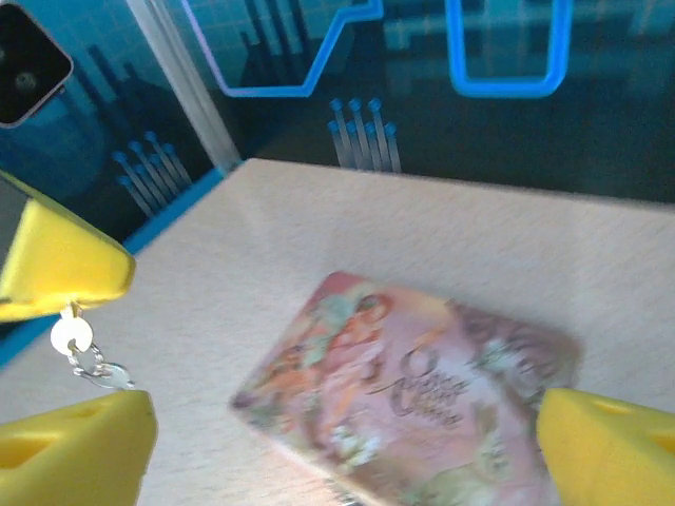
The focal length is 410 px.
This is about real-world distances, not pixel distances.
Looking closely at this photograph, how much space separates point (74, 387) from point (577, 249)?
26.20 inches

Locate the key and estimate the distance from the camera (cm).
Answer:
(72, 334), 15.3 cm

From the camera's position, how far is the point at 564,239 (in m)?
0.503

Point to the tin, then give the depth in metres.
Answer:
(410,380), 0.333 metres

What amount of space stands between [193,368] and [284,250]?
0.710 feet

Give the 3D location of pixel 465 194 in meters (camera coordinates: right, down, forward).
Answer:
(0.189, -0.094, 0.616)

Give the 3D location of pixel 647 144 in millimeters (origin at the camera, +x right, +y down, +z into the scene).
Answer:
(348, -127, 462)

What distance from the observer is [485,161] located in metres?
0.590

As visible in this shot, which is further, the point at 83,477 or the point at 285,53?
the point at 285,53

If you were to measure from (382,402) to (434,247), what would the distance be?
0.278 meters

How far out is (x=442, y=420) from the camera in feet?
0.995

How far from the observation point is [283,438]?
324 mm

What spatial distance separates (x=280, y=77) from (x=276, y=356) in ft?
1.688

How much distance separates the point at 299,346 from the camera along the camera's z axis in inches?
15.17

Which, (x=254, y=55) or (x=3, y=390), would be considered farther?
(x=254, y=55)

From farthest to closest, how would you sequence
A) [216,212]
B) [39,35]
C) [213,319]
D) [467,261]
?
[216,212] → [213,319] → [467,261] → [39,35]

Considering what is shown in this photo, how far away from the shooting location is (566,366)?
30.5 cm

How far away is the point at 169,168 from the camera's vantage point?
2.782 feet

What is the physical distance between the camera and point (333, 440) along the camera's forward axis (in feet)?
1.029
